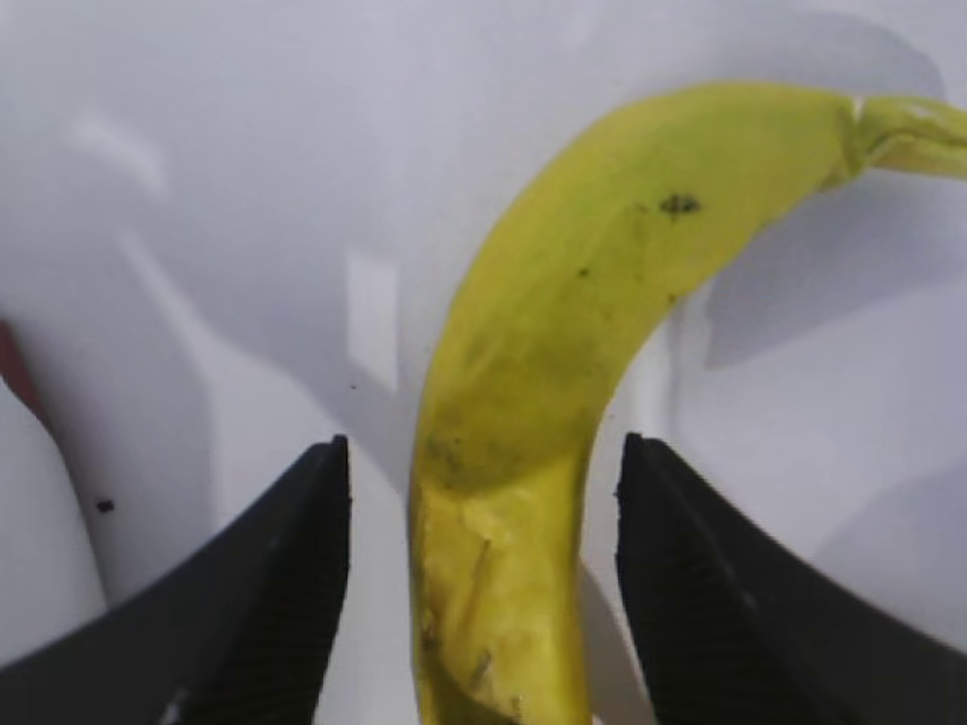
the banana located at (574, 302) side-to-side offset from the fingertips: right 1.4 centimeters
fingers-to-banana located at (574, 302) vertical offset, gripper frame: up 3.3 centimeters
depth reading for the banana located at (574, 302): 10.8 centimeters
